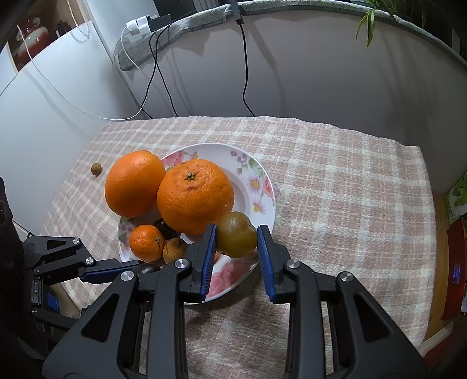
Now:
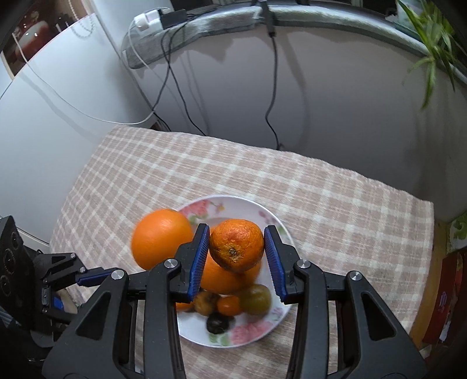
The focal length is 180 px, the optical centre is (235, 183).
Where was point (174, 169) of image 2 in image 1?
[157, 143]
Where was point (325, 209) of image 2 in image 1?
[301, 154]
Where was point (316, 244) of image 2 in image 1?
[296, 184]
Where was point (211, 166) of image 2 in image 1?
[190, 135]
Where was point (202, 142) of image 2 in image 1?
[184, 120]
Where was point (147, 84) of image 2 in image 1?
[136, 85]
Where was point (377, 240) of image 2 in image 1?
[364, 179]
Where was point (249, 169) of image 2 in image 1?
[225, 131]
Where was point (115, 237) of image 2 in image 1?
[98, 210]
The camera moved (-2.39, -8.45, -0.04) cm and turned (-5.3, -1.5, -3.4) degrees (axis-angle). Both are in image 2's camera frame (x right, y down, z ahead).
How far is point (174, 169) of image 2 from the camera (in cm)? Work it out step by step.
Match in image 1: (157, 143)
Lens distortion: too large to triangulate
Depth by eye: about 29.7 cm
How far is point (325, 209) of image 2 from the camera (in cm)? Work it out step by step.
Match in image 1: (301, 154)
Lens distortion: too large to triangulate
Depth by eye: about 20.7 cm
